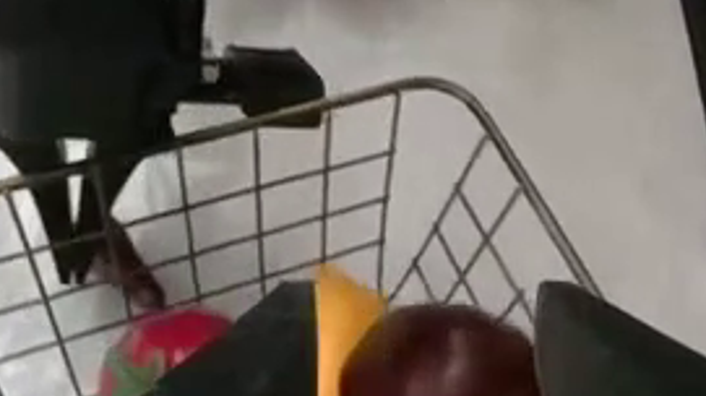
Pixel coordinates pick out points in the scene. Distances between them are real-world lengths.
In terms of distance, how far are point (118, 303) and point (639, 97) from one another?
0.321 meters

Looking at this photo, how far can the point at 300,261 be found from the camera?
40.9cm

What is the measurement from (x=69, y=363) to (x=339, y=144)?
175mm

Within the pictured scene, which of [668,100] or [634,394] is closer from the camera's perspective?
[634,394]

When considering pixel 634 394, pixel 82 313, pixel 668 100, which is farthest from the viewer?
pixel 668 100

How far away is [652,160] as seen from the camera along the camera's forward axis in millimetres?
477

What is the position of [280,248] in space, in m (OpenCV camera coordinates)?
(-0.035, 0.024, 0.410)

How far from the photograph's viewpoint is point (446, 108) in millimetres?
475

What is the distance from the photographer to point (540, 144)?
470 mm

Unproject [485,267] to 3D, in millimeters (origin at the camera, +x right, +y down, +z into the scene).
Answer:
(66, 34, 421)

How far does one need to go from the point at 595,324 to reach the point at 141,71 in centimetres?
19.3

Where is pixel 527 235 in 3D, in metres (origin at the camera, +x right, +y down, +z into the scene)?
(0.090, 0.019, 0.435)

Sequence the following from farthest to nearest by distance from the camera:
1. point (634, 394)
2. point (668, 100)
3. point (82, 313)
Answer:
1. point (668, 100)
2. point (82, 313)
3. point (634, 394)

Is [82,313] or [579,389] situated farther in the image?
[82,313]

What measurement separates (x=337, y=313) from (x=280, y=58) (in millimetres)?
94

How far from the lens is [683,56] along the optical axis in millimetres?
530

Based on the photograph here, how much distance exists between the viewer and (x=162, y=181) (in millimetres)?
424

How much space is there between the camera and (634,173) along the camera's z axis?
0.469 meters

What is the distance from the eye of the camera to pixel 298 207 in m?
0.426

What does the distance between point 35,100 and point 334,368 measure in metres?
0.131

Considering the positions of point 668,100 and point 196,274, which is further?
point 668,100

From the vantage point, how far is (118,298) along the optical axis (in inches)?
15.24

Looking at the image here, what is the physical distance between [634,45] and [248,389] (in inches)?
19.80
